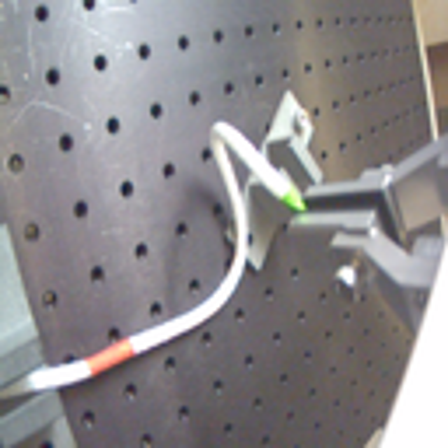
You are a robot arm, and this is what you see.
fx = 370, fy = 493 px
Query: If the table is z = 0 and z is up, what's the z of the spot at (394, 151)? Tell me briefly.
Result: It's 0 millimeters up.
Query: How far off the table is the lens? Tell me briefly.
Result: The camera is at 171 millimeters.
